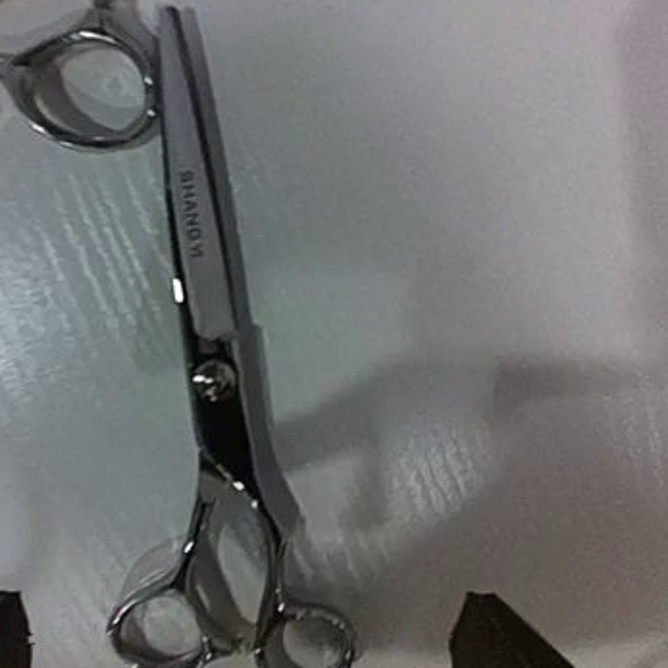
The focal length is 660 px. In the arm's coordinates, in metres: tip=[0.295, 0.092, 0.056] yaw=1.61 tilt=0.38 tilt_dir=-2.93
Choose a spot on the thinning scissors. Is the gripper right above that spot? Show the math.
Thinning scissors: at (210, 291)
Spot straight below the gripper: (257, 540)
Offset right in the image ≈ -0.009 m
Offset up in the image ≈ 0.050 m
Image right, in the arm's axes = (cos(yaw), sin(yaw)) = (cos(1.61), sin(1.61)) = (-0.039, 0.999)
Image up, in the arm's axes = (-sin(yaw), cos(yaw)) = (-0.999, -0.039)
Move = offset right × image right + offset up × image up = -0.009 × (-0.039, 0.999) + 0.050 × (-0.999, -0.039) = (-0.050, -0.011) m
Goal = tip + move = (0.295, 0.092) + (-0.050, -0.011) = (0.245, 0.081) m
Length of the move = √((-0.050)² + (-0.011)²) = 0.051 m
Lined up (within 0.02 m)? 0.051 ≥ 0.02, so no
